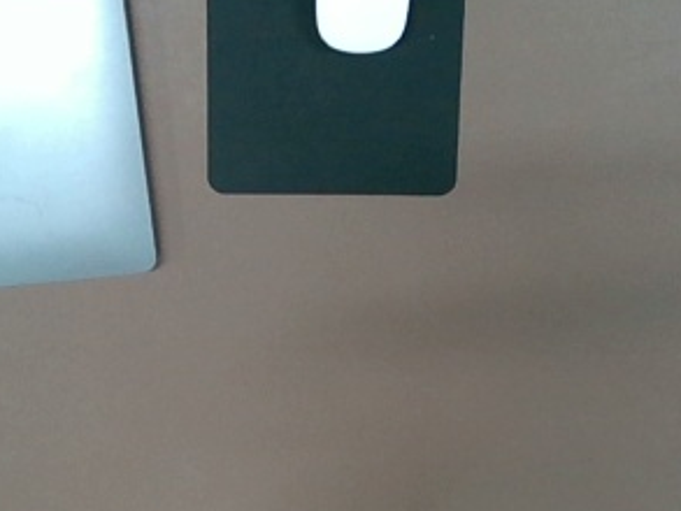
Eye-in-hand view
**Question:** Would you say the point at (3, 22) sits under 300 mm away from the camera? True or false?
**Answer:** false

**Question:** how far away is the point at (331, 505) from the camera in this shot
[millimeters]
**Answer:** Looks like 652 mm.

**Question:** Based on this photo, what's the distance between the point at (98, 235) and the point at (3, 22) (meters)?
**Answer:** The distance is about 0.148 m.

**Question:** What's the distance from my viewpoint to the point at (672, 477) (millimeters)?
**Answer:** I'd estimate 664 mm.

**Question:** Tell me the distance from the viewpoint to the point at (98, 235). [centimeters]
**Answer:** 59.1 cm from the camera.

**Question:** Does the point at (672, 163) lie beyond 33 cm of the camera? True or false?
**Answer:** true

